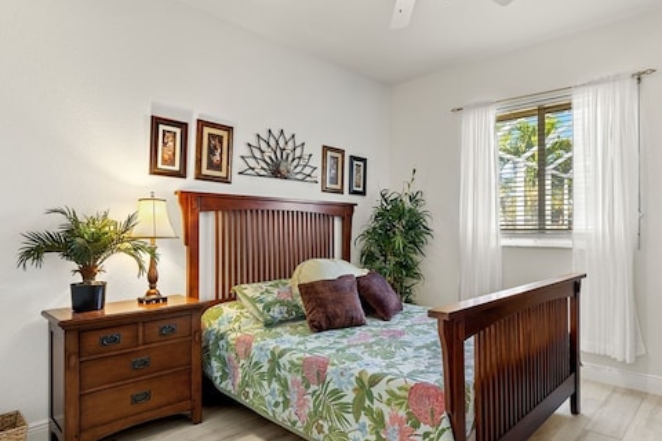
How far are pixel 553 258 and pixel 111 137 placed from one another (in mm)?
3317

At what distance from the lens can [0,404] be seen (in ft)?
7.72

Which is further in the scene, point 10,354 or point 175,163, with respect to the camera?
point 175,163

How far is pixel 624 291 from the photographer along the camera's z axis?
8.97 feet

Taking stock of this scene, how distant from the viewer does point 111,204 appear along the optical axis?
2719 millimetres

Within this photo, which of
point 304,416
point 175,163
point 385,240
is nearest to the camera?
point 304,416

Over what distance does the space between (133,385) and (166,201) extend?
3.66ft

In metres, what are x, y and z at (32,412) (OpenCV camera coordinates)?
(-1.62, 1.05, 2.45)

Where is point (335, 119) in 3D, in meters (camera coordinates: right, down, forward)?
(0.06, -0.97, 4.00)

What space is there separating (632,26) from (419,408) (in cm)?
311

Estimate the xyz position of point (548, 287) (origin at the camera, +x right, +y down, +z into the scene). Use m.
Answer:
(1.22, 0.38, 2.21)

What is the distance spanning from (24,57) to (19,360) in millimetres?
1635

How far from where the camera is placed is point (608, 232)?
2.83 m

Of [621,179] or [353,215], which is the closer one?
[621,179]

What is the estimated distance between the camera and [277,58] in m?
3.57

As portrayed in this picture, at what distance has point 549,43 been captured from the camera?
3.26 meters

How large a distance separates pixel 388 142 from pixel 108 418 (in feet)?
11.2

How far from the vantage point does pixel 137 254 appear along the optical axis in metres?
2.63

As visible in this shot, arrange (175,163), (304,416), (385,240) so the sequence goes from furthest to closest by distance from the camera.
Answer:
1. (385,240)
2. (175,163)
3. (304,416)

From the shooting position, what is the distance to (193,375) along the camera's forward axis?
8.53 feet

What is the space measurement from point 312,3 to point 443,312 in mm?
2362

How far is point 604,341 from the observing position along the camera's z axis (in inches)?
112

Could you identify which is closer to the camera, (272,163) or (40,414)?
(40,414)
